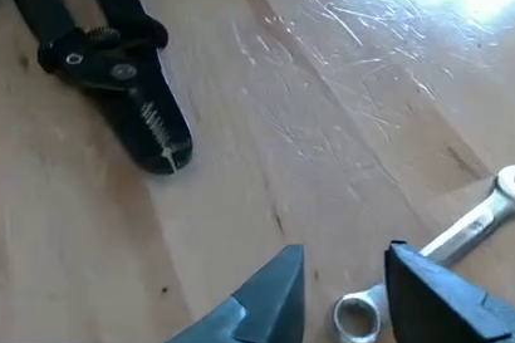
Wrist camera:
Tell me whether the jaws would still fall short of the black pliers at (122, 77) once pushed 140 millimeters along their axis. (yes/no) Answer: no
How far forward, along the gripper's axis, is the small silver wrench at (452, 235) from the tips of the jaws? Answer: approximately 3.8 centimeters
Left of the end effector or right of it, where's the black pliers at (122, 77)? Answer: left
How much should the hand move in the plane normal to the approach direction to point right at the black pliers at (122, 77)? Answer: 8.4 centimeters to the left and 4.2 centimeters up
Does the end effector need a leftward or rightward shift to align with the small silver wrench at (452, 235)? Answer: right
